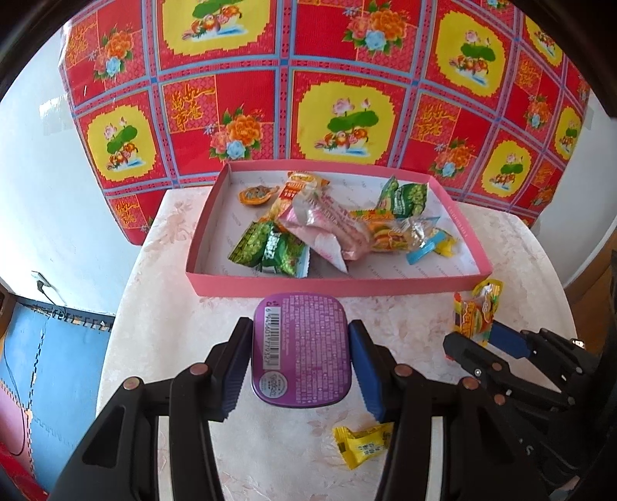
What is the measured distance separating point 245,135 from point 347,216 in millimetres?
157

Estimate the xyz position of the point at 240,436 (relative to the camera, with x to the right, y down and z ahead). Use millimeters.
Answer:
(-38, 113, 120)

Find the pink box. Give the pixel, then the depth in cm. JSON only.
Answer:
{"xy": [336, 285], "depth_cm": 17.3}

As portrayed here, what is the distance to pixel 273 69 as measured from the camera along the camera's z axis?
0.183 meters

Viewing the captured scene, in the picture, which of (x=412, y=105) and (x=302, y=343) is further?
(x=412, y=105)

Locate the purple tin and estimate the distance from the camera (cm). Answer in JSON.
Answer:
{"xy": [302, 349], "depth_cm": 10.4}

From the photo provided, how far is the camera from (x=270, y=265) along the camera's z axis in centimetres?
18.6

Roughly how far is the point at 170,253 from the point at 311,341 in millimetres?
173

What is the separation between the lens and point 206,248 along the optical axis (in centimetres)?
20.5

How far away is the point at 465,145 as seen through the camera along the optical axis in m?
0.241

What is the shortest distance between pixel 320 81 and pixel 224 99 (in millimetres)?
106

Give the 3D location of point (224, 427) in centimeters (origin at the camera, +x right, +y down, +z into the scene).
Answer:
(-4.9, 10.9, 12.3)

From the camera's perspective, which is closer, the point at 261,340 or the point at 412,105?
the point at 261,340

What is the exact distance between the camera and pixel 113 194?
0.897 ft

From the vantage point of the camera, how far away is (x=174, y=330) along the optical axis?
0.534ft

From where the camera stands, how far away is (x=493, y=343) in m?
0.131

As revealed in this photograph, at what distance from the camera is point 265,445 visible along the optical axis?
4.63 inches

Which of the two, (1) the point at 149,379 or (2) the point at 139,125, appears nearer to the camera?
(1) the point at 149,379

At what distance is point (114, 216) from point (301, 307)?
0.385 meters
